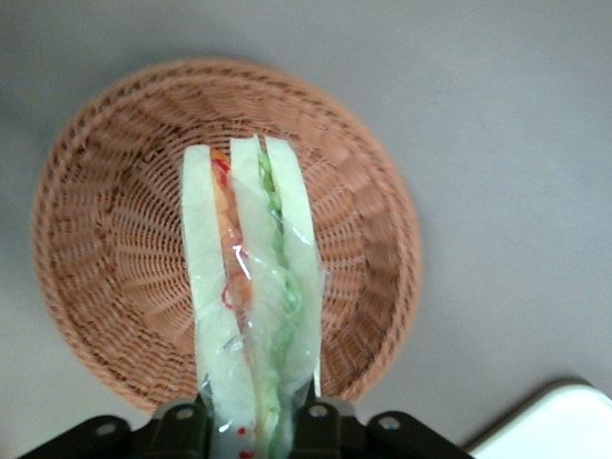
What's the camera depth reading for the point at [40, 270]? I need it in millimetres. Answer in a sentence.
=> In camera coordinates, the point at [40, 270] has a depth of 332 mm.
Of the point at [378, 187] and the point at [327, 280], which lies nearer to the camera? Answer in a sentence.
=> Of the point at [378, 187] and the point at [327, 280], the camera is closer to the point at [378, 187].
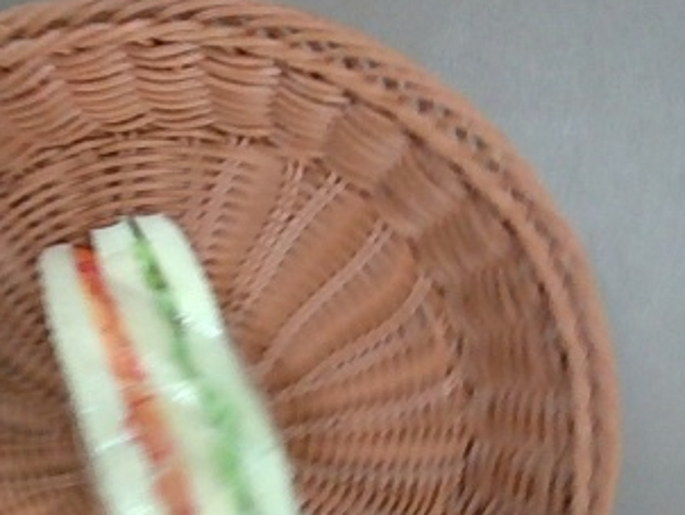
What's the camera depth reading for the point at [665, 17]? I need it in millimetres. Answer in a sentence.
=> In camera coordinates, the point at [665, 17] has a depth of 322 mm.
Of the point at [416, 395] and the point at [110, 330], which lies nearer to the camera? Answer in a sentence.
=> Of the point at [416, 395] and the point at [110, 330], the camera is closer to the point at [110, 330].
